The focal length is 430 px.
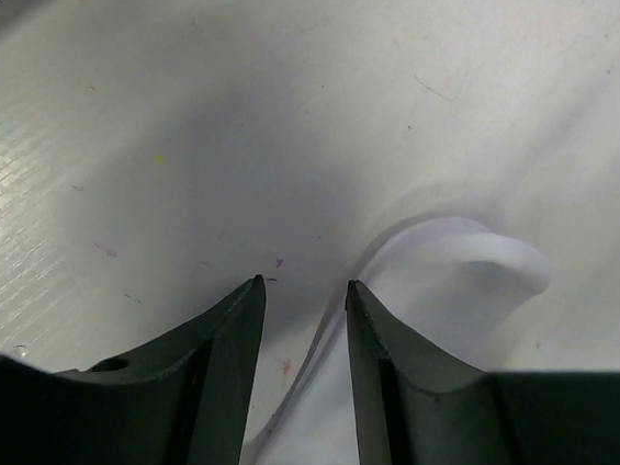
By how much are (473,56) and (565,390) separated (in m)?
0.17

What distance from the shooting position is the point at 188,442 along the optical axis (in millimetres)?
73

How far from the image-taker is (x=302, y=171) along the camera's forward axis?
0.15m

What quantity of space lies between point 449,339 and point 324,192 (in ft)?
0.32

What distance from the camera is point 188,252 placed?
13.7cm

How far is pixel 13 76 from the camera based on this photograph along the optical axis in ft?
0.36

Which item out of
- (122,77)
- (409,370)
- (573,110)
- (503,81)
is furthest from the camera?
(573,110)

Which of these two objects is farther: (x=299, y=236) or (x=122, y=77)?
(x=299, y=236)

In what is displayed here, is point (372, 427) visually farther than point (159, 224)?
No

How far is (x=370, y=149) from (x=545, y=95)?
9.5cm

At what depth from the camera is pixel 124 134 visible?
0.12m

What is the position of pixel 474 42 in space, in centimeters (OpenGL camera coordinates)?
(6.5, 7.5, -16.7)

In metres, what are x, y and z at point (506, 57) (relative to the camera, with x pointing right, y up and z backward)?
(0.081, 0.072, -0.175)

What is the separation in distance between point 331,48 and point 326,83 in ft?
0.04

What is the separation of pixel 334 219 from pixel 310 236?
0.036ft

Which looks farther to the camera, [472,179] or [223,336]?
[472,179]

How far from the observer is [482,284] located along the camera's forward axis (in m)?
0.20

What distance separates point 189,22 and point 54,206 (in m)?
0.06

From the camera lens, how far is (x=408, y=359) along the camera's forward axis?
8.0 centimetres

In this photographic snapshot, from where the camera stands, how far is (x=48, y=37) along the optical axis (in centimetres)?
11.0

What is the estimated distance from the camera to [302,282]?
0.16 metres

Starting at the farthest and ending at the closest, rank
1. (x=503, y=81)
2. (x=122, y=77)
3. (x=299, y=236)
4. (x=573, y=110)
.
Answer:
1. (x=573, y=110)
2. (x=503, y=81)
3. (x=299, y=236)
4. (x=122, y=77)

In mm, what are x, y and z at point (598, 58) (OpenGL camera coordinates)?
(137, 82, -199)
